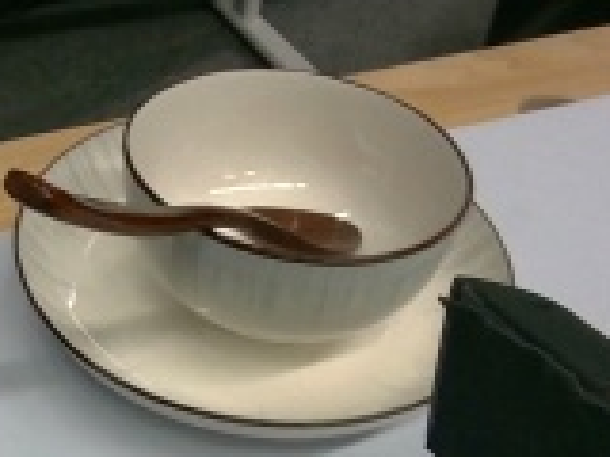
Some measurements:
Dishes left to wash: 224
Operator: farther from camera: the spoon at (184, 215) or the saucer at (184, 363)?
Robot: saucer
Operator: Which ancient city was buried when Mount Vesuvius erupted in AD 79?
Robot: The Roman city of Pompeii was buried by the eruption.
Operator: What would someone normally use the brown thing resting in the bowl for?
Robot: Eating soup or other food
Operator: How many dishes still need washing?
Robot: 224 dishes
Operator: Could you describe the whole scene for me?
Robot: A cream bowl with a dark brown rim sits on a matching plate, with a glossy brown spoon resting in it. They stand on a pale white surface with light wood behind it. A dark, blocky object pokes in at the lower right.
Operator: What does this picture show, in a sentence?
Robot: It shows an empty cream bowl on a matching plate, with a brown spoon resting over the bowl's edge.
